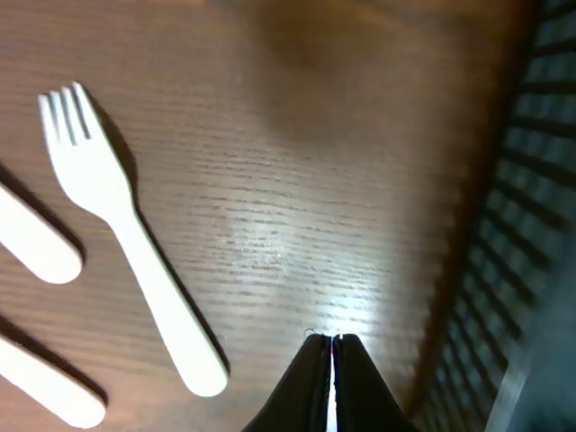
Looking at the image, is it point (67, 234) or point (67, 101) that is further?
point (67, 234)

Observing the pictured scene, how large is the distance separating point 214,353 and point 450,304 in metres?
0.123

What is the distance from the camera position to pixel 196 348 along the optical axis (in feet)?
0.665

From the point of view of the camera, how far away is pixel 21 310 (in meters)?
0.207

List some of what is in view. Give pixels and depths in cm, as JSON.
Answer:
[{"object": "white plastic fork", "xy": [131, 246], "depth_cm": 18.8}, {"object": "rounded white handle", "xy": [17, 234], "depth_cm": 18.9}]

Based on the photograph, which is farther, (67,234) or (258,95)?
(67,234)

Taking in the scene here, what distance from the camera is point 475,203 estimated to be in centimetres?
17.2

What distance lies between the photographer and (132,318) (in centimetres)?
20.4

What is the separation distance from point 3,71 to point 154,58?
0.063 metres

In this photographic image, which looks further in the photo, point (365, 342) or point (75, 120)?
point (365, 342)

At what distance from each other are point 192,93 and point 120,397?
16.8 cm

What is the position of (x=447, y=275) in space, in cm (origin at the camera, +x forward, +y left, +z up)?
(18.4, -7.8, -2.9)

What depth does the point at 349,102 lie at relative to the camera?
163 millimetres

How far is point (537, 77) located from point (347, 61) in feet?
0.257

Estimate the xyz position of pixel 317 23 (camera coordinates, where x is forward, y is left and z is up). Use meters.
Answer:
(0.155, -0.012, 0.077)

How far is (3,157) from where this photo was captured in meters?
0.182

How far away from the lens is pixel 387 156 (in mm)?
168

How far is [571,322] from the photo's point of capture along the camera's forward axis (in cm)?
18.6
